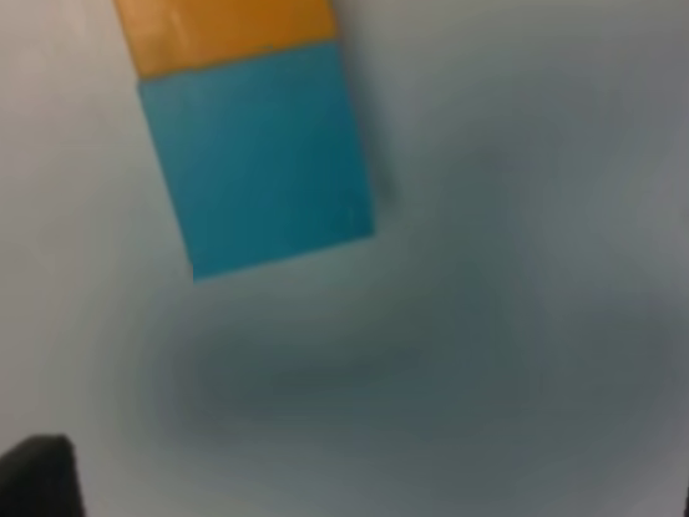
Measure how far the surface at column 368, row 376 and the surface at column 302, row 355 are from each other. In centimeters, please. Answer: Roughly 2.0 cm in a straight line.
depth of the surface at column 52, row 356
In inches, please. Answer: Approximately 7.6 in.
